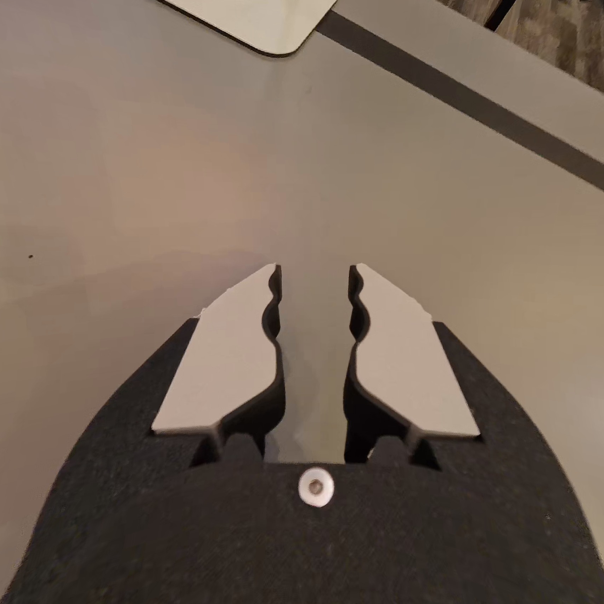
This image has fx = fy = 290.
the surface at (561, 493) distance from viewpoint: 52 millimetres.
the surface at (140, 235) or the surface at (543, 3) farther away: The surface at (543, 3).
range the surface at (51, 365) to the surface at (140, 235): 83 millimetres.
